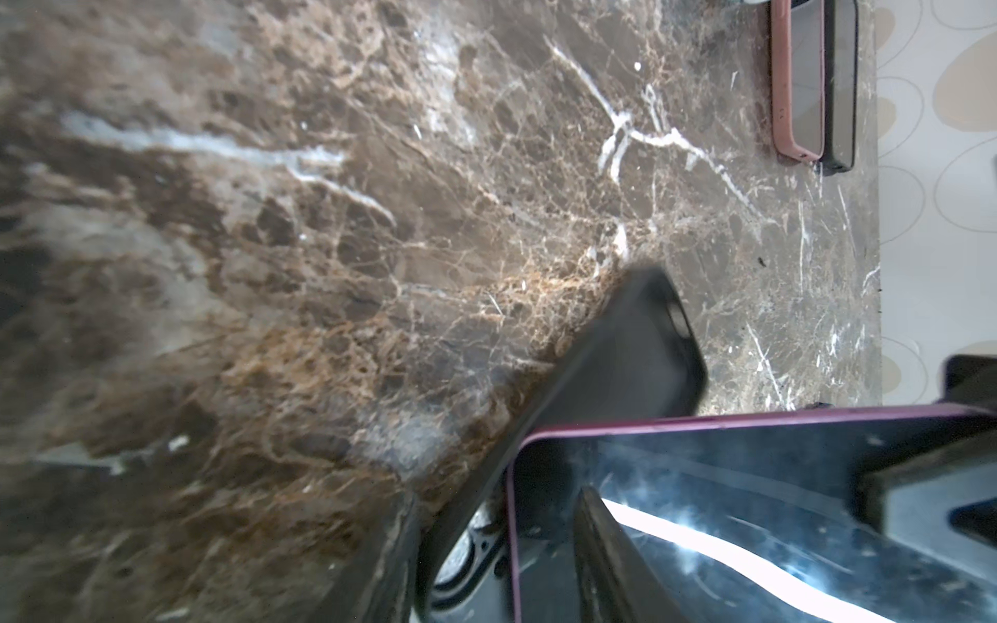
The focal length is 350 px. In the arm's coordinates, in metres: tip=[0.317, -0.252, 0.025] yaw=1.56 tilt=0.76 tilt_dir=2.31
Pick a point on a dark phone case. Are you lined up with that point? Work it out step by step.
Dark phone case: pixel (839, 161)
Where the gripper would land if lowered vertically: (469, 496)
Gap right in the picture ≈ 0.370 m
Gap up in the picture ≈ 0.178 m
Picture right, in the arm's axes = (cos(yaw), sin(yaw)) = (cos(1.56), sin(1.56)) = (0.011, 1.000)
Picture up, in the arm's axes = (-sin(yaw), cos(yaw)) = (-1.000, 0.011)
Move = gap right × picture right + gap up × picture up = 0.370 × (0.011, 1.000) + 0.178 × (-1.000, 0.011) = (-0.174, 0.372) m
Target = tip + move = (0.317, -0.252) + (-0.174, 0.372) = (0.143, 0.120) m
Distance to move = √((-0.174)² + 0.372²) = 0.411 m
Lined up (within 0.02 m)? 0.411 ≥ 0.02, so no
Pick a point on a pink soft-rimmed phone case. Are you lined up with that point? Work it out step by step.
Pink soft-rimmed phone case: pixel (791, 152)
Where the gripper would land if lowered vertically: (469, 496)
Gap right in the picture ≈ 0.262 m
Gap up in the picture ≈ 0.160 m
Picture right, in the arm's axes = (cos(yaw), sin(yaw)) = (cos(1.56), sin(1.56)) = (0.011, 1.000)
Picture up, in the arm's axes = (-sin(yaw), cos(yaw)) = (-1.000, 0.011)
Move = gap right × picture right + gap up × picture up = 0.262 × (0.011, 1.000) + 0.160 × (-1.000, 0.011) = (-0.157, 0.264) m
Target = tip + move = (0.317, -0.252) + (-0.157, 0.264) = (0.160, 0.012) m
Distance to move = √((-0.157)² + 0.264²) = 0.307 m
Lined up (within 0.02 m)? 0.307 ≥ 0.02, so no
